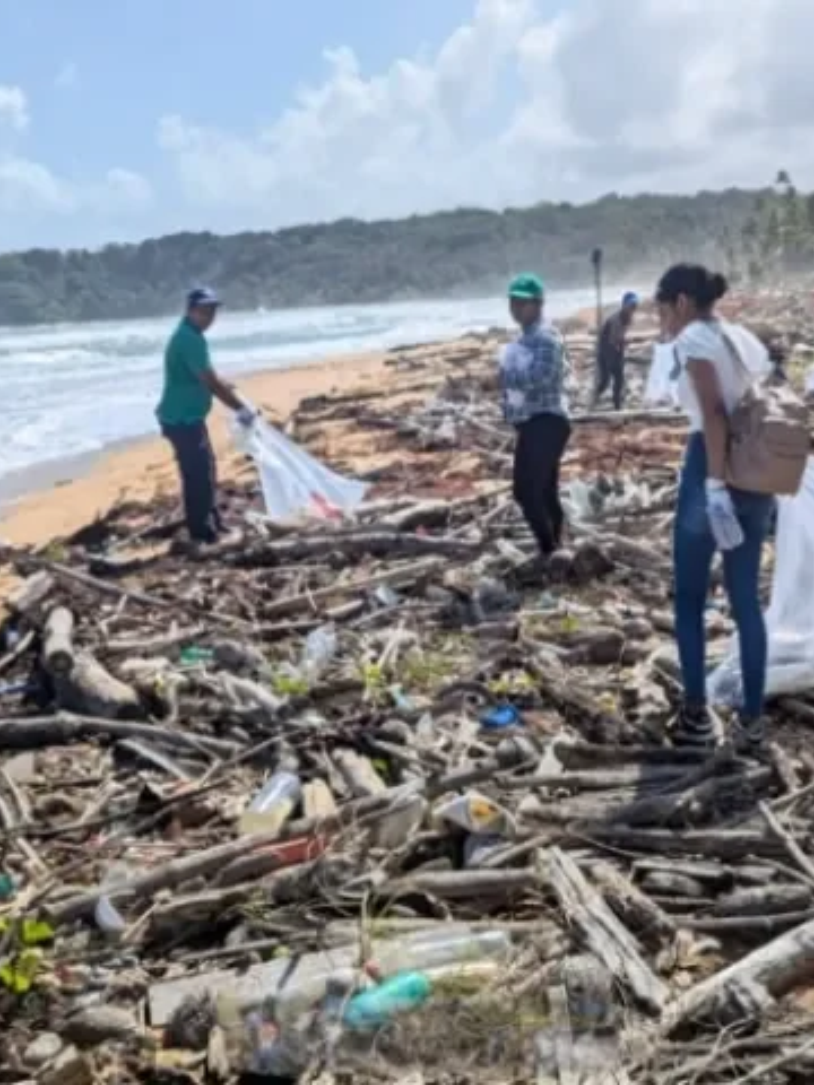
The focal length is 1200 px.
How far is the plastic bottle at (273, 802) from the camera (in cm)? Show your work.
Edge pixels: (293, 771), (247, 835)
Actual size ≈ 29.9 cm
Size in the image = sqrt((293 - 247)^2 + (835 - 771)^2) = 79 px
Distance = focal length * actual size / size in the image = 1200 * 29.9 / 79 = 454.2 cm
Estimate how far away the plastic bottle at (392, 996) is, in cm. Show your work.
Edge pixels: (343, 1020), (431, 978)
Actual size ≈ 25.7 cm
Size in the image = sqrt((431 - 343)^2 + (1020 - 978)^2) = 98 px
Distance = focal length * actual size / size in the image = 1200 * 25.7 / 98 = 314.7 cm
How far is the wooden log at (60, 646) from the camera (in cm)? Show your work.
Edge pixels: (60, 606), (57, 677)
Actual size ≈ 37.9 cm
Size in the image = sqrt((60 - 57)^2 + (677 - 606)^2) = 71 px
Distance = focal length * actual size / size in the image = 1200 * 37.9 / 71 = 640.6 cm
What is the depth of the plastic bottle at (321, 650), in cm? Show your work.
Edge pixels: (325, 624), (313, 677)
Actual size ≈ 29.0 cm
Size in the image = sqrt((325 - 313)^2 + (677 - 624)^2) = 54 px
Distance = focal length * actual size / size in the image = 1200 * 29.0 / 54 = 644.4 cm
